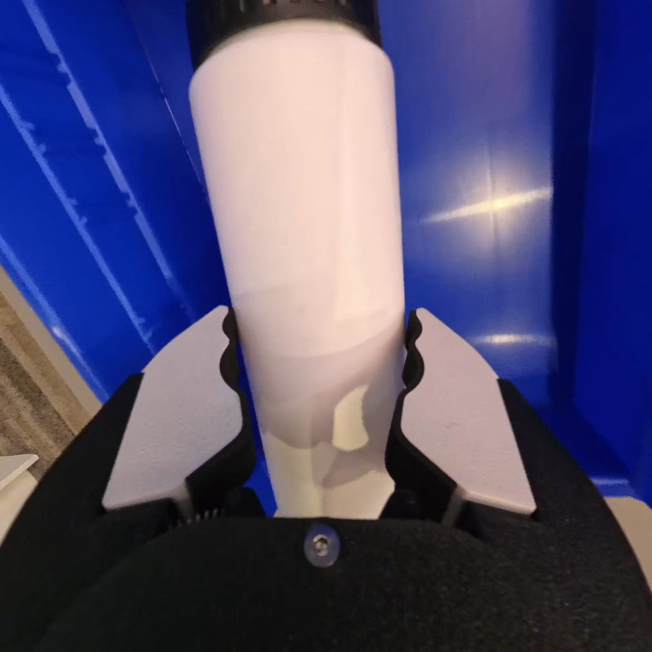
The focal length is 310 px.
| depth at the white bottle at (296, 205) (m) | 0.09 |
| depth order the spot at pixel (83, 397) vs the ribbed black lid at (284, 0) - farther | spot at pixel (83, 397) |
| deeper of the spot at pixel (307, 337) and the blue bin at (517, 157) | blue bin at (517, 157) |
| d(the spot at pixel (307, 337), the white bottle at (296, 205)) (m) | 0.04 |
| closer to viewer the spot at pixel (398, 32) vs the spot at pixel (476, 478) | spot at pixel (476, 478) |
| measured depth of the spot at pixel (364, 141) (m) | 0.09 |
| the spot at pixel (286, 127)/the spot at pixel (444, 318) farther from lens | spot at pixel (444, 318) |
